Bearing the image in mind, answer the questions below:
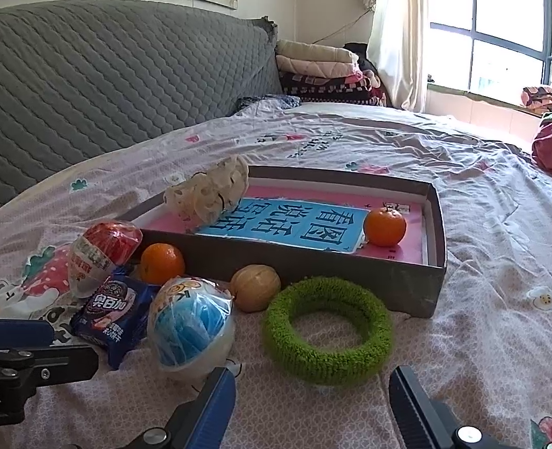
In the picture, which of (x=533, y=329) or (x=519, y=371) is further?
(x=533, y=329)

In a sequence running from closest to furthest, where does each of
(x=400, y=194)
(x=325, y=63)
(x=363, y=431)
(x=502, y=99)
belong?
1. (x=363, y=431)
2. (x=400, y=194)
3. (x=325, y=63)
4. (x=502, y=99)

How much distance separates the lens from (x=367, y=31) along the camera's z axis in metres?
2.364

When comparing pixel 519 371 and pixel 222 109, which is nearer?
pixel 519 371

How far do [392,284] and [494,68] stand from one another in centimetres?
371.8

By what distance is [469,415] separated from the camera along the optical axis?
4.52 inches

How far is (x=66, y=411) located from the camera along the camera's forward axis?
5.20 inches

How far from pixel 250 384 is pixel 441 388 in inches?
4.09

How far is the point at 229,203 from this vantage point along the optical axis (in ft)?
1.157

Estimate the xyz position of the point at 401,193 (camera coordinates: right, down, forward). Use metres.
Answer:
(0.157, -0.044, 0.381)

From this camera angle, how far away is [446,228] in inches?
12.74

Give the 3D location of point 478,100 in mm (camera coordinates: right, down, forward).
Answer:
(1740, -1231, 2291)

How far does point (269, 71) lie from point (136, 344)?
1.893 m

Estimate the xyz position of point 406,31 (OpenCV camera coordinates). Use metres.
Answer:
(1.002, -1.703, 2.170)

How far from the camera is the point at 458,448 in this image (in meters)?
0.055

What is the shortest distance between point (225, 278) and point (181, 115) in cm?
107.7

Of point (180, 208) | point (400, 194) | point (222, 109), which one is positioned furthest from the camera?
point (222, 109)

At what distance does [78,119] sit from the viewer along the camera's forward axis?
0.746 metres

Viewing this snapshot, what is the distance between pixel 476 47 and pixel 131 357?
12.618ft

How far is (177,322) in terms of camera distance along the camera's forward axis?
0.139 metres

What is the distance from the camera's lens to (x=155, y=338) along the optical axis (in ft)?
0.469

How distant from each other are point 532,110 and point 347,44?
174.5 cm

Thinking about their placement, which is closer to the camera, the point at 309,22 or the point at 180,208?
the point at 180,208
